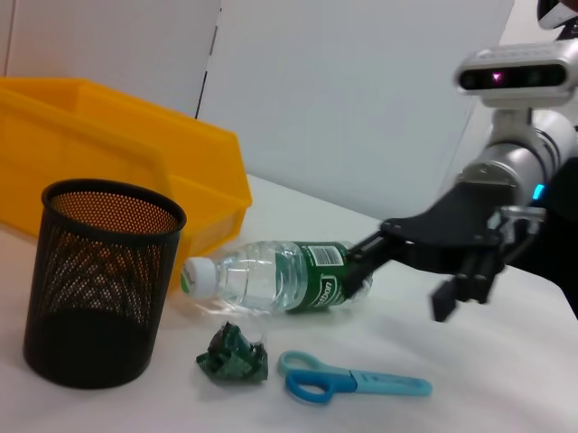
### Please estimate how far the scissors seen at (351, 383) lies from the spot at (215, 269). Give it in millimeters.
133 millimeters

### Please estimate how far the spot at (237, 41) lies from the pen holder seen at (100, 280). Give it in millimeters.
621 millimeters

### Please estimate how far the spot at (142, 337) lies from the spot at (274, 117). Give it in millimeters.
582 millimeters

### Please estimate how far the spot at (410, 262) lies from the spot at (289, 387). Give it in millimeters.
120 millimeters

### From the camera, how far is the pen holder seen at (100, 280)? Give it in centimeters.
30.8 centimeters

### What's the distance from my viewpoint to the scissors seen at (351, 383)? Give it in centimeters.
39.6 centimeters

